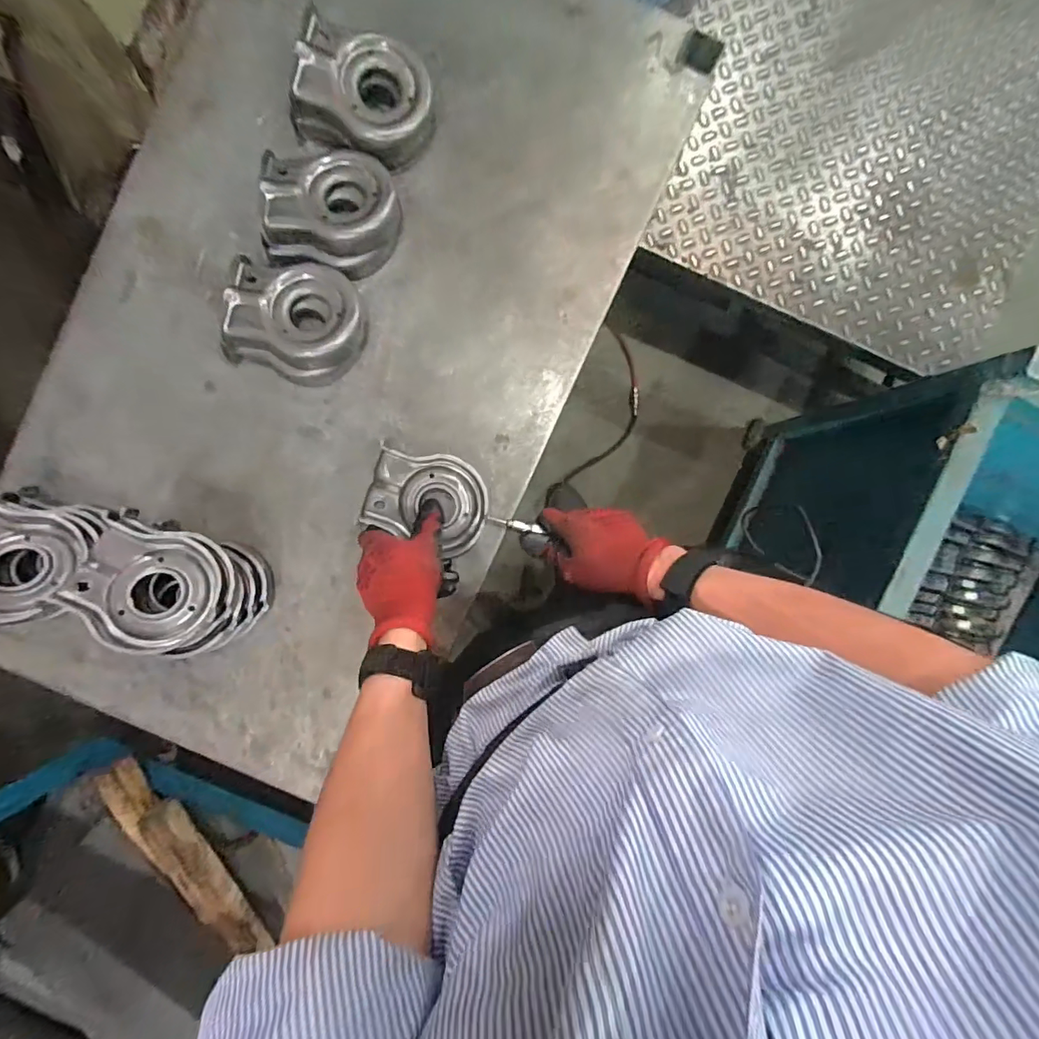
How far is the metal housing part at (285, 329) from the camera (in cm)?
48.8
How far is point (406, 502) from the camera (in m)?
0.486
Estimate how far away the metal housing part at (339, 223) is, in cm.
48.1
